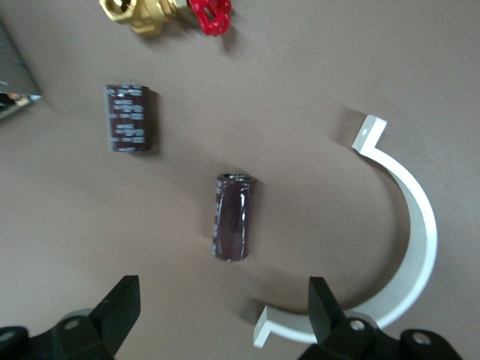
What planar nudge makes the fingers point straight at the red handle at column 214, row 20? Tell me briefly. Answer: Move 0.006 metres to the left and 0.159 metres up.
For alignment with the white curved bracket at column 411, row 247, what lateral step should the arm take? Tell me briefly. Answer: It's 0.141 metres to the right.
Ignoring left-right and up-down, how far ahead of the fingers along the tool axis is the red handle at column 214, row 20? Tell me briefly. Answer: The red handle at column 214, row 20: 0.025 metres.
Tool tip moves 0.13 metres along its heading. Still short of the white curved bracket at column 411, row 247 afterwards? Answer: No.
